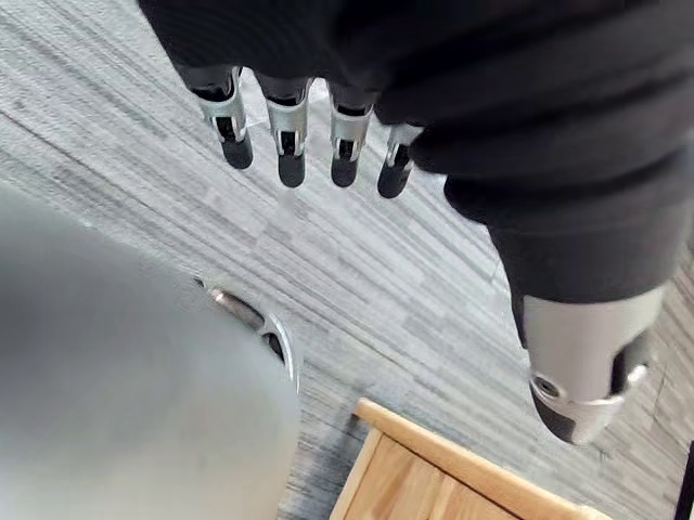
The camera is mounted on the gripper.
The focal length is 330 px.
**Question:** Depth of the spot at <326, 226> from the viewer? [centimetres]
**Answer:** around 71.1 cm

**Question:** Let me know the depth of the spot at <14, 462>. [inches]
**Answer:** around 3.7 in

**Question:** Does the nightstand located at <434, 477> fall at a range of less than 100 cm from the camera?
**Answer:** yes

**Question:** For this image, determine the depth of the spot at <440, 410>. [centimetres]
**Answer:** around 77.2 cm

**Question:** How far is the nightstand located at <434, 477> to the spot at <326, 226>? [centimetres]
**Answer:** around 49.3 cm

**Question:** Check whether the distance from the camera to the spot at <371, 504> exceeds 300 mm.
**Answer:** yes

